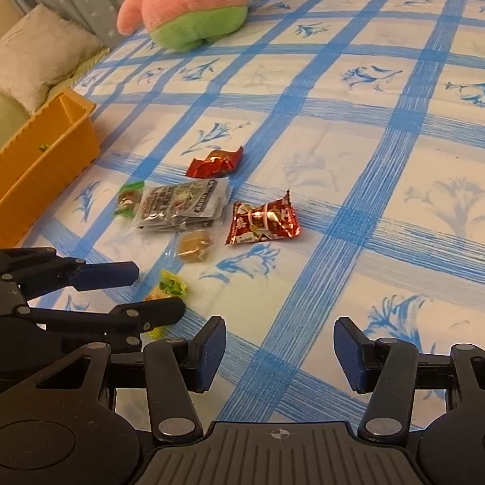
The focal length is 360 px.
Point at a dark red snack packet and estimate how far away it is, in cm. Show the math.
Position in the image: (271, 221)
Edges: (231, 226), (295, 213)
Apparent size = √((295 - 231)² + (226 - 213)²) = 65 px
Real size ≈ 4.7 cm
Depth = focal length × real size / apparent size = 360 × 4.7 / 65 = 26.0 cm
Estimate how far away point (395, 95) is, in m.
0.290
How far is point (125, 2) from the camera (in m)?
0.428
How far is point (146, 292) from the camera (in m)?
0.257
